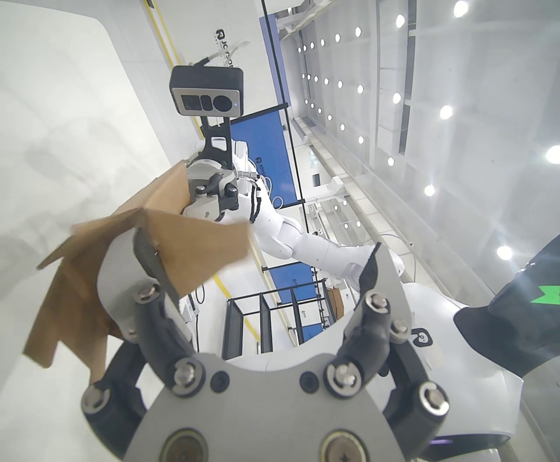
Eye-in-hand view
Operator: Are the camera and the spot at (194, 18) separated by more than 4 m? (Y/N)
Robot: N.
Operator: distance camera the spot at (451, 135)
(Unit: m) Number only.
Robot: 3.31
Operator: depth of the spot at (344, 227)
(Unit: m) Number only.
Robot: 5.76
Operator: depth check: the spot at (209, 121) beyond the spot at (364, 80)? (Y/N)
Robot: N.
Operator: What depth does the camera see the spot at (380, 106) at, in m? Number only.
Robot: 4.50
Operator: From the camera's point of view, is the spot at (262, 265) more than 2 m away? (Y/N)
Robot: Y.
